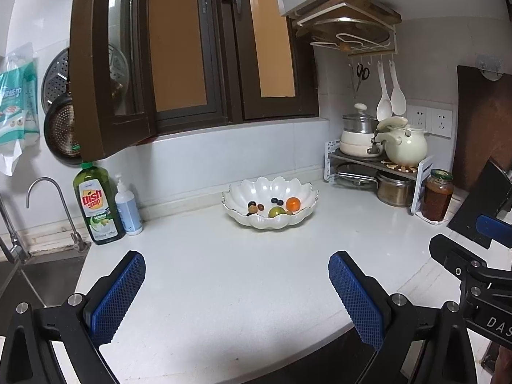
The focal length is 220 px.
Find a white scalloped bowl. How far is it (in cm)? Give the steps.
Position in the image: (303, 192)
Endpoints: (222, 203), (316, 203)
Span in the image = 316 - 222 = 94 px
Actual span ≈ 27.0 cm
Distance from the camera = focal length × actual span / span in the image = 220 × 27.0 / 94 = 63.2 cm
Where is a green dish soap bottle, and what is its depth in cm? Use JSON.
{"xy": [95, 205], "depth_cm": 52.7}
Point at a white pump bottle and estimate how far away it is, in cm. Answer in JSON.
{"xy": [127, 209], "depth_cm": 57.9}
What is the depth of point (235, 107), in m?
0.77
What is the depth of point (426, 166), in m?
0.49
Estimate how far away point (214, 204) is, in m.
0.76
